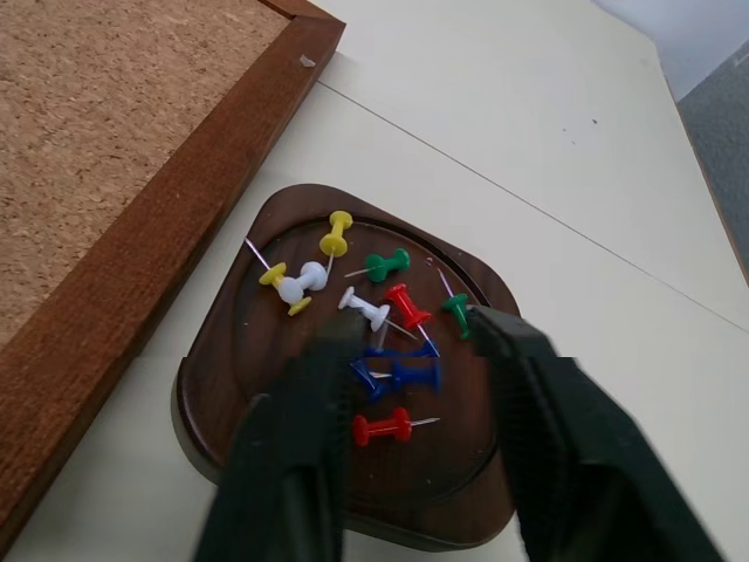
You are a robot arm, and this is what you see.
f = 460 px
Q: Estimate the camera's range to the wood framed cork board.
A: about 4.7 inches
